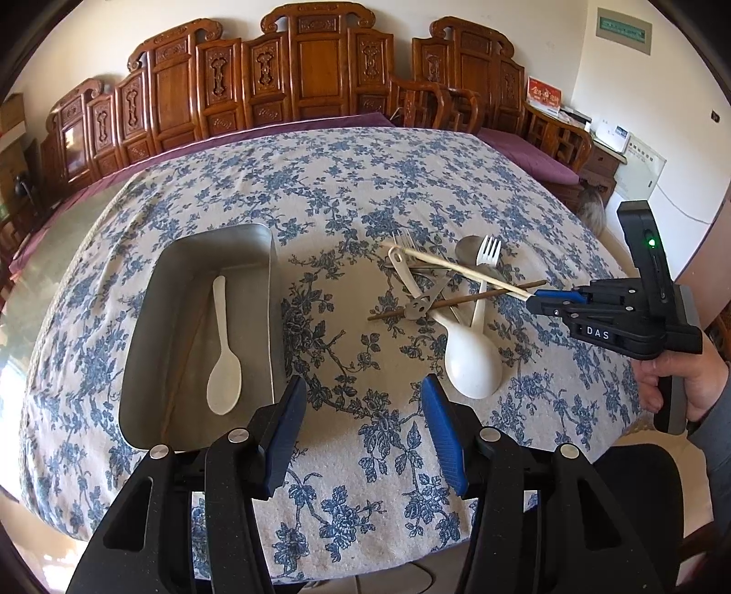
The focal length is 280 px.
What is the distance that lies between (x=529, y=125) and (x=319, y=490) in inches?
71.36

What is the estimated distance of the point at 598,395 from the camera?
0.207m

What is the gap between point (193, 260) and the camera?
258 mm

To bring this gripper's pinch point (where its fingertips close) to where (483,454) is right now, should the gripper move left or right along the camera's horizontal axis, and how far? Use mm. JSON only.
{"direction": "right", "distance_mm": 36}

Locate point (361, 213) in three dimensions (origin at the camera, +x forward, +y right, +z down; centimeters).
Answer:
(35.9, -0.5, -13.0)

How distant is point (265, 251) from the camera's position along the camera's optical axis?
271 millimetres

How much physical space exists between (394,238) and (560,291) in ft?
0.649

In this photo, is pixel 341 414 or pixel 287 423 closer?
pixel 287 423

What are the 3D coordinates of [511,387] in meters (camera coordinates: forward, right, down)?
(0.216, 0.128, 0.067)

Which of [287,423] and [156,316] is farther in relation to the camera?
[156,316]

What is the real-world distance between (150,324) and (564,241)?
55.6 centimetres

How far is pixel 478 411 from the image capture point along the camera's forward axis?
203mm

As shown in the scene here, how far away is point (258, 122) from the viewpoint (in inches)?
39.88

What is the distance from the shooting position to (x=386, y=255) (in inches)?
12.20

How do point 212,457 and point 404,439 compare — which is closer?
point 212,457

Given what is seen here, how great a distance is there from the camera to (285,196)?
0.382 metres

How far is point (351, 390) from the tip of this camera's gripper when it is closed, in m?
0.087

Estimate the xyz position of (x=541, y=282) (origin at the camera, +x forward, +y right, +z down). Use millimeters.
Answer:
(297, 217, -35)

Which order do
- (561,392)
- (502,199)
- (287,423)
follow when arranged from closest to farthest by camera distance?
(287,423), (561,392), (502,199)

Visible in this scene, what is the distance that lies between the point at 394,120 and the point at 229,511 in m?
1.312

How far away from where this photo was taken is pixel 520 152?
35.62 inches

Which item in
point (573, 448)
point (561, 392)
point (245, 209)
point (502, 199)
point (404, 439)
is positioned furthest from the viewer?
point (502, 199)

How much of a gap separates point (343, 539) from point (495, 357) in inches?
7.13

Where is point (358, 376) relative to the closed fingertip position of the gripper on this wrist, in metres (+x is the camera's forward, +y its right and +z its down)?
(0.090, -0.005, 0.017)

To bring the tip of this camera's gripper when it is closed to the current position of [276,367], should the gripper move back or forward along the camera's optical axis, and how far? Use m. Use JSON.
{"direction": "forward", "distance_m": 0.054}

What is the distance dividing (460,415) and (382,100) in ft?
4.674

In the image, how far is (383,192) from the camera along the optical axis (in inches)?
15.68
